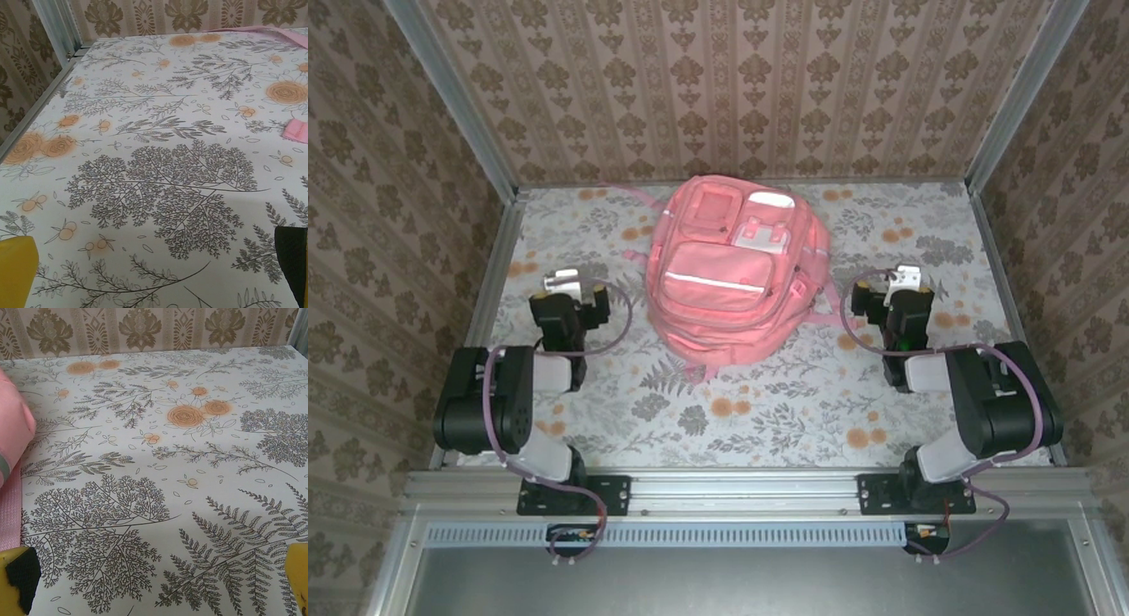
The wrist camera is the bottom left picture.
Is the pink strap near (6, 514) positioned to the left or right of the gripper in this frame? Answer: Left.
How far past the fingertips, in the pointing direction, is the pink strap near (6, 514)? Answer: 0.091 meters.
